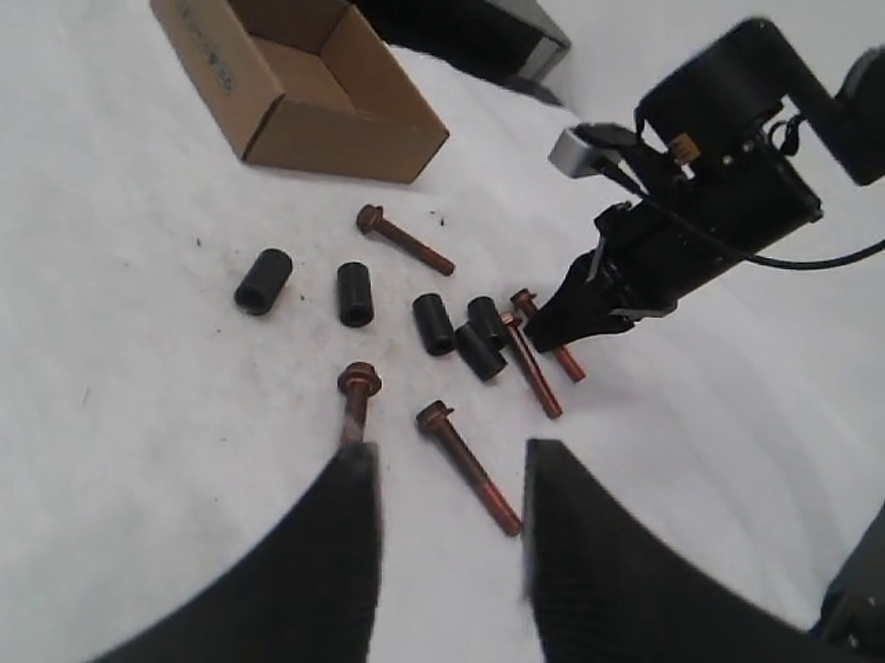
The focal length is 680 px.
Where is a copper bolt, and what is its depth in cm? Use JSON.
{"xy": [369, 220], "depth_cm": 41.2}
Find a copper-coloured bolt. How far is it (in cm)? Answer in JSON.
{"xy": [527, 359], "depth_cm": 41.5}
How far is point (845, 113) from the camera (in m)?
0.30
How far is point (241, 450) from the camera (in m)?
0.26
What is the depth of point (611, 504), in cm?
9.2
